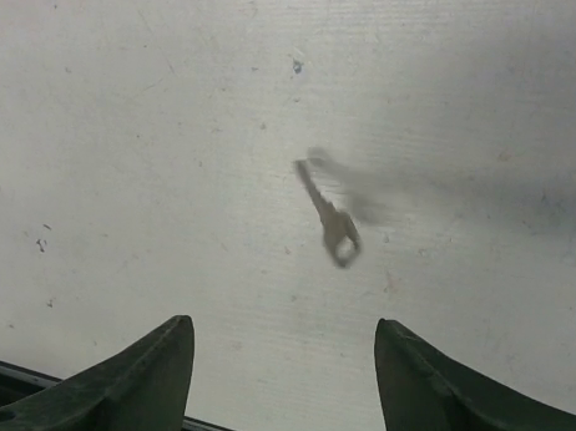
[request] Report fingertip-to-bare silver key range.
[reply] 3.8 inches
